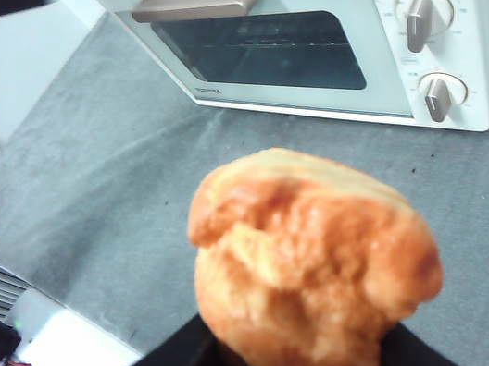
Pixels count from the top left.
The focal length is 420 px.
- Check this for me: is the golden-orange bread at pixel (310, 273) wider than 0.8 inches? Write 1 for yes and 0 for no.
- 1
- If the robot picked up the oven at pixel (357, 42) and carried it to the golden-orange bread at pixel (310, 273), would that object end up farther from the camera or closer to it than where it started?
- Closer
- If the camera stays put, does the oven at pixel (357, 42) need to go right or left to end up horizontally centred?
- Left
